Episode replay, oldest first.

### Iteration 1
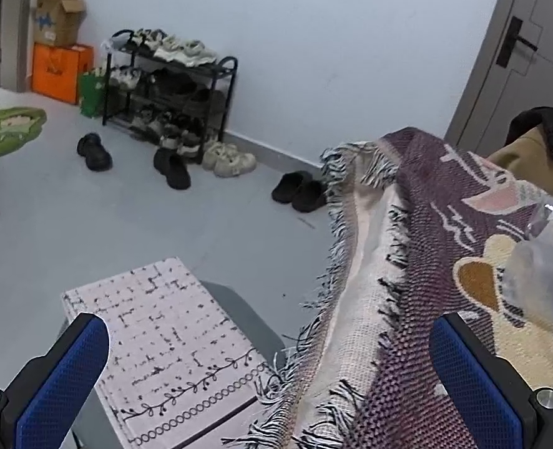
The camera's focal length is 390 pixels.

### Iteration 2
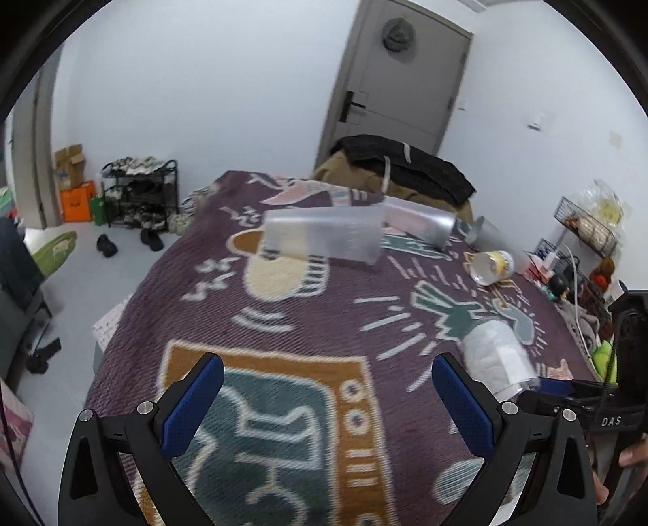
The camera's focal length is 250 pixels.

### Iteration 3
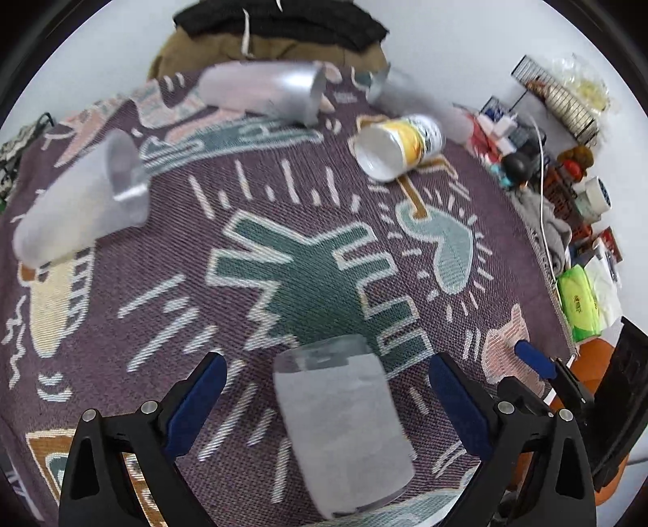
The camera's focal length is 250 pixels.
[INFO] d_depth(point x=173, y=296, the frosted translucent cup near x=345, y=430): 5.6 centimetres.
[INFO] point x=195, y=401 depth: 7.6 centimetres.
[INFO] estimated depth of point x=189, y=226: 18.4 centimetres.
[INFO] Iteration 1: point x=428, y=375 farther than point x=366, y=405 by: 3.1 centimetres.
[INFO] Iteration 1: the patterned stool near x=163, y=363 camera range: 49.1 centimetres.
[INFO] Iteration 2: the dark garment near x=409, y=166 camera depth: 71.4 centimetres.
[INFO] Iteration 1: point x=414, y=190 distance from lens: 32.7 centimetres.
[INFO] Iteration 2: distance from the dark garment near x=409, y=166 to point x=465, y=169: 93.7 centimetres.
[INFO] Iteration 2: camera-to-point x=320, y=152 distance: 156.6 centimetres.
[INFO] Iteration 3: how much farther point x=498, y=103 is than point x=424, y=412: 25.4 centimetres.
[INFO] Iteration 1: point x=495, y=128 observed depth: 148.9 centimetres.
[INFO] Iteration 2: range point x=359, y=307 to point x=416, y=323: 7.5 centimetres.
